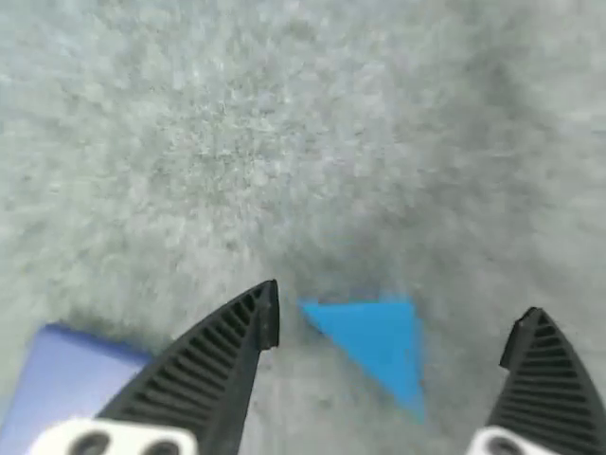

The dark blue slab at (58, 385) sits 12.7 centimeters from the camera.
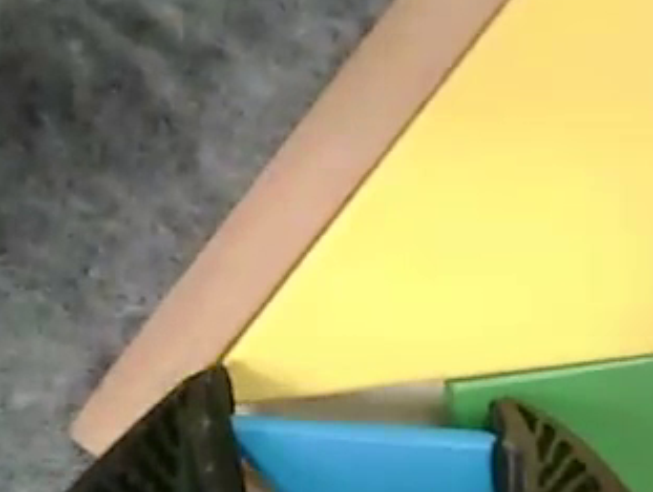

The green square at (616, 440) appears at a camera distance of 12.8 centimeters.
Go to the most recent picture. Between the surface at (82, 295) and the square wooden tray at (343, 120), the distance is 4.3 centimeters.
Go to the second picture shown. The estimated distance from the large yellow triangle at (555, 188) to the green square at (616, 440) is 3.7 centimeters.
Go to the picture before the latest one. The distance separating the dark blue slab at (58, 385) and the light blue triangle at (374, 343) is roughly 9.5 centimeters.
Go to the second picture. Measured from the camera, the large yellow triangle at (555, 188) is 12.0 centimeters away.
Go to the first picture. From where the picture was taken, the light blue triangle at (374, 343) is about 13.5 centimeters away.
